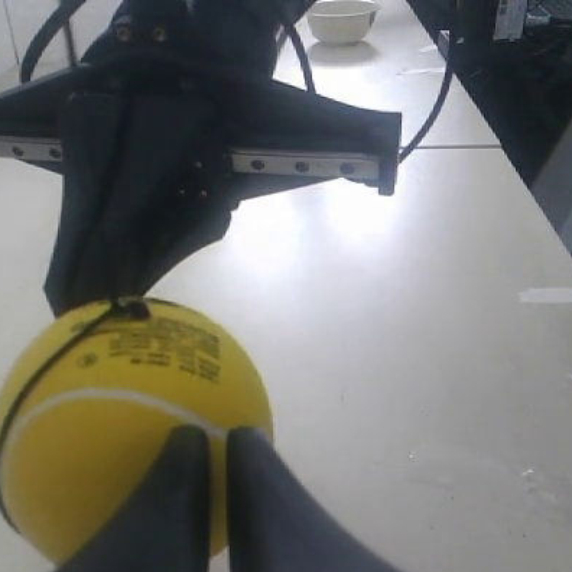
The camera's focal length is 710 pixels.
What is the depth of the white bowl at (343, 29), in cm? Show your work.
Real size ~ 10.4 cm
Edge pixels: (309, 22), (373, 22)
Size in the image = 373 - 309 = 64 px
Distance from the camera = focal length * real size / size in the image = 710 * 10.4 / 64 = 115.4 cm
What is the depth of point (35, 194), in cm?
74.4
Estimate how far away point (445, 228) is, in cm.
63.3
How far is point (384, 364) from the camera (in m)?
0.480
